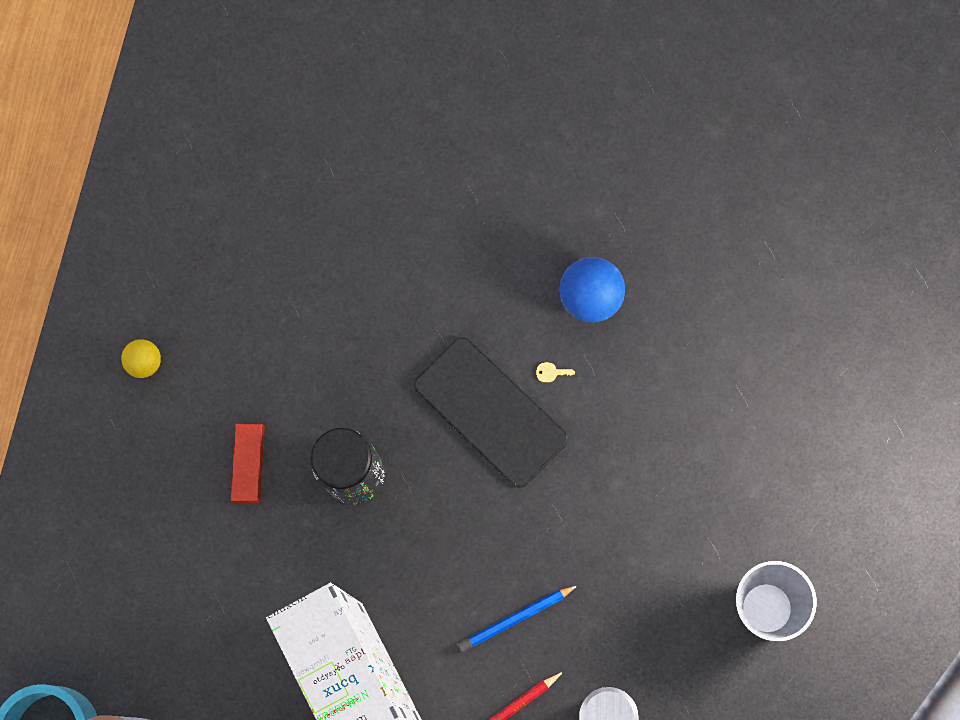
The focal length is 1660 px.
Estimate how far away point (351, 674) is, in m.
1.433
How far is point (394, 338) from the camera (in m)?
1.723
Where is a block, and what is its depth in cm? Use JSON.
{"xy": [247, 463], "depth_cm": 168.7}
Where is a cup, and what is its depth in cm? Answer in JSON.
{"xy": [776, 601], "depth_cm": 163.4}
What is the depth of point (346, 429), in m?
1.599
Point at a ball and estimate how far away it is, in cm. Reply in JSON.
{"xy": [592, 289], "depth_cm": 165.4}
